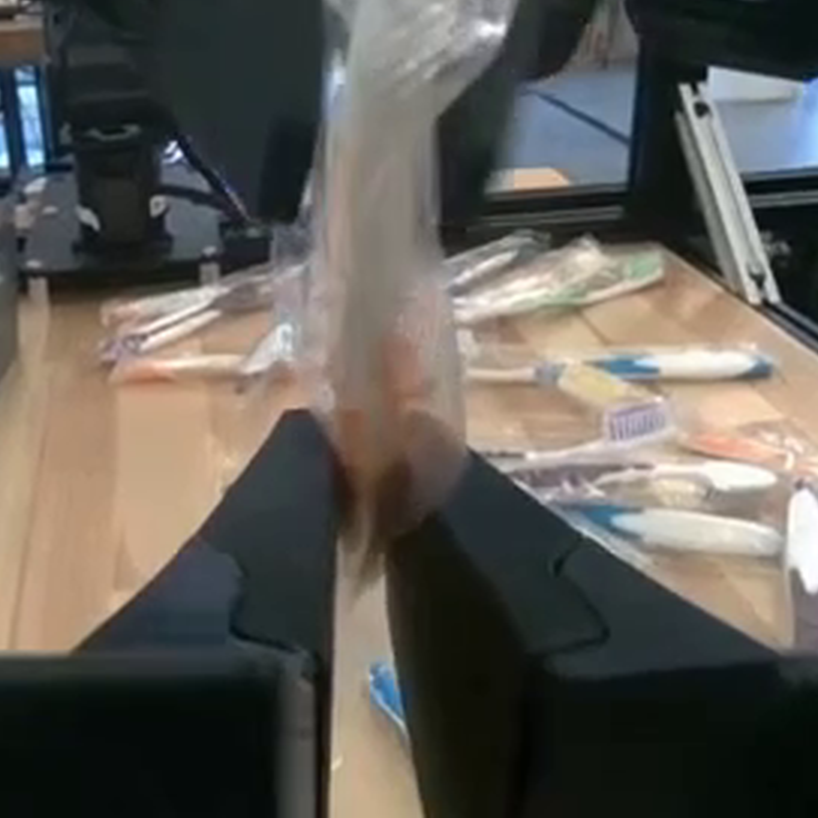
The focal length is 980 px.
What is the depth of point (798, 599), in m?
0.330
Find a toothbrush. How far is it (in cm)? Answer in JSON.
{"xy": [678, 530], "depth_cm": 36.5}
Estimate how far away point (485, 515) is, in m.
0.079
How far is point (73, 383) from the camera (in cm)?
50.8
